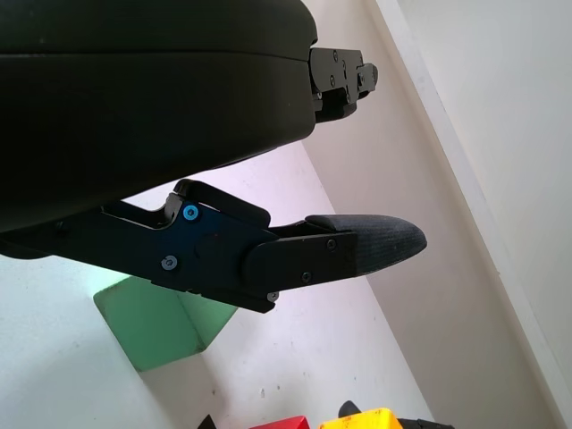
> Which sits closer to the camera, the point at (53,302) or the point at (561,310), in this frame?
the point at (53,302)
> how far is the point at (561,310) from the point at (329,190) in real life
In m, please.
0.441 m
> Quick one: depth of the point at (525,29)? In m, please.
0.502 m
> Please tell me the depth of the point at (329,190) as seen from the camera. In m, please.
0.546 m
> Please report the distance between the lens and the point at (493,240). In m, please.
0.508 m
